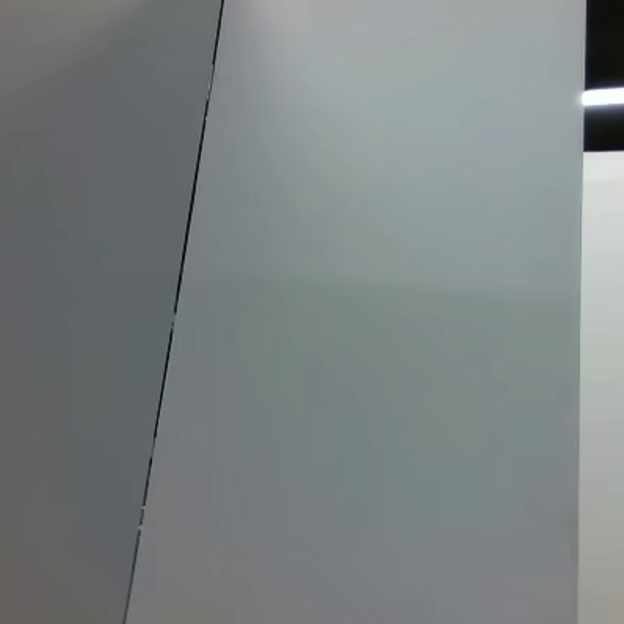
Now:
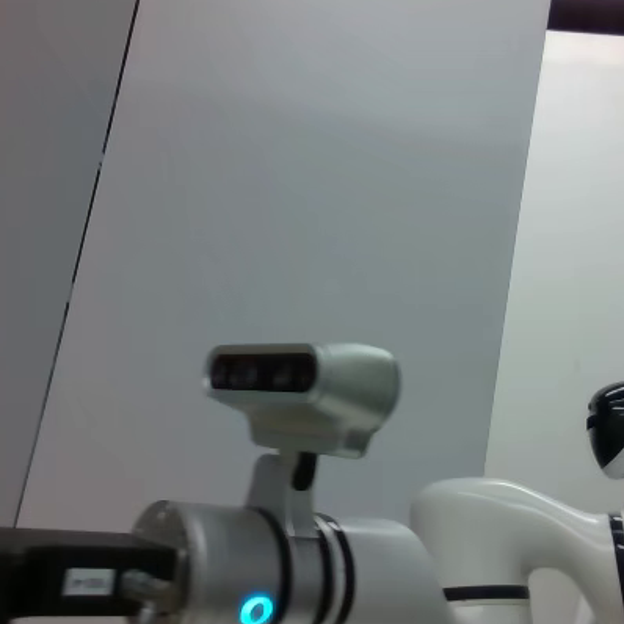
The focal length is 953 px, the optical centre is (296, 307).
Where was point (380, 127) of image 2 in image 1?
[430, 294]
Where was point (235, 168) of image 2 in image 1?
[296, 346]
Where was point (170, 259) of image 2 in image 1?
[240, 440]
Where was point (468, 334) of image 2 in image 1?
[542, 493]
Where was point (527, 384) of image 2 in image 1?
[613, 508]
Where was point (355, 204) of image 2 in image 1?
[414, 371]
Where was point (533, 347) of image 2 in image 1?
[614, 467]
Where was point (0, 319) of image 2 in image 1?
[83, 520]
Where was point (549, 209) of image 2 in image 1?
[610, 325]
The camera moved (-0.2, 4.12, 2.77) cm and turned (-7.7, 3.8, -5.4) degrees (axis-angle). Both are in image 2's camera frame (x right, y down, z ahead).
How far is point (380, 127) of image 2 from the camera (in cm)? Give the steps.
Match in image 1: (430, 294)
Lens distortion: small
Corrected for the turn = (430, 294) rotated by (7.7, -3.8, 5.4) degrees = (374, 175)
Disparity in y = 175 - 127 = 48 px
Pixels from centre = 175 - 307 = -132 px
Depth = (focal length × move down - pixels from centre × move ahead) / disparity = (953 × 4.12 - (-132) × 2.77) / 48 = (3926.36 - (-365.64)) / 48 = 4292 / 48 = 89.4 cm
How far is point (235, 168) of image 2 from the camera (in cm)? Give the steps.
Match in image 1: (296, 346)
Lens distortion: small
Corrected for the turn = (296, 346) rotated by (7.7, -3.8, 5.4) degrees = (235, 215)
Disparity in y = 215 - 168 = 47 px
Pixels from centre = 215 - 307 = -92 px
Depth = (focal length × move down - pixels from centre × move ahead) / disparity = (953 × 4.12 - (-92) × 2.77) / 47 = (3926.36 - (-254.84)) / 47 = 4181.2 / 47 = 89.0 cm
